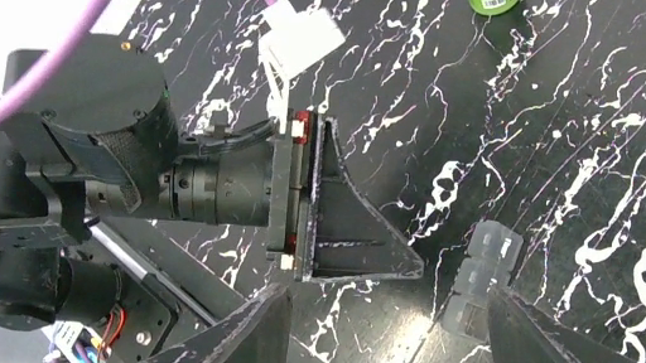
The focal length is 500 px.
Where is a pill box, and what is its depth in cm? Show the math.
Location: (481, 276)
Opposite edges: (460, 334), (502, 225)
Size in pixels = sqrt((502 - 460)^2 + (334 - 225)^2) = 117 px
True size ≈ 8.9 cm
Depth = focal length * true size / size in pixels = 500 * 8.9 / 117 = 38.0 cm
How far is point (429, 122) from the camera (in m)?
0.44
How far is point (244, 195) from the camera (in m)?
0.29
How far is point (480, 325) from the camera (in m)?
0.37
